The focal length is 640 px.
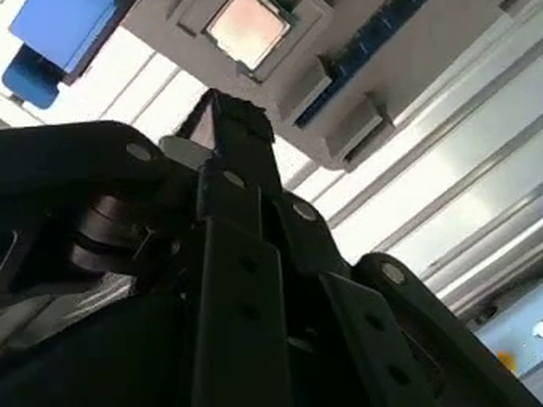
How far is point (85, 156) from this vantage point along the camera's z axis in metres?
0.102

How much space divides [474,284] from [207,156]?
359mm

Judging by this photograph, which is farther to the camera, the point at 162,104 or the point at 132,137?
the point at 162,104

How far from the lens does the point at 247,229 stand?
108 millimetres

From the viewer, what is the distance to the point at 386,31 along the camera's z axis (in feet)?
1.031

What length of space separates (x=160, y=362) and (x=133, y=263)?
3.3cm

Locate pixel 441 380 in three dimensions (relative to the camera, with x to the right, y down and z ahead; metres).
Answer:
(0.028, 0.029, 0.112)

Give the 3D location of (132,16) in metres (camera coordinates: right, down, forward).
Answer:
(-0.071, -0.096, 0.317)

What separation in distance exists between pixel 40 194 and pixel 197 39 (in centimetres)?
24.8

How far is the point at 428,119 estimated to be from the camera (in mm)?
378

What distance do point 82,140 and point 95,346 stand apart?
4.3 cm

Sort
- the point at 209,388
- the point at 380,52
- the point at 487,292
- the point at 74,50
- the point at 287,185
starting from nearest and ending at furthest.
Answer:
the point at 209,388 < the point at 74,50 < the point at 380,52 < the point at 287,185 < the point at 487,292

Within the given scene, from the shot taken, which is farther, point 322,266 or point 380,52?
point 380,52

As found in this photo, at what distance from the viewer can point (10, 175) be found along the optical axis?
89mm

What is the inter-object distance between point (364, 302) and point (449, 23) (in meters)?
0.270

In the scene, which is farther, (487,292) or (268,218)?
(487,292)

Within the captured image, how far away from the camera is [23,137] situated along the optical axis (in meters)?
0.097

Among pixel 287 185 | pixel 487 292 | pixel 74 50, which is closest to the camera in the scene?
pixel 74 50

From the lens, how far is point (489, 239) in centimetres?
43.3

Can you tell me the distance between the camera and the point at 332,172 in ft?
1.291

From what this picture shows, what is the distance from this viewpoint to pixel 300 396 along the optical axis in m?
0.087

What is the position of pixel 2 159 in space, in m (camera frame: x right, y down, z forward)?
(-0.040, -0.007, 0.091)
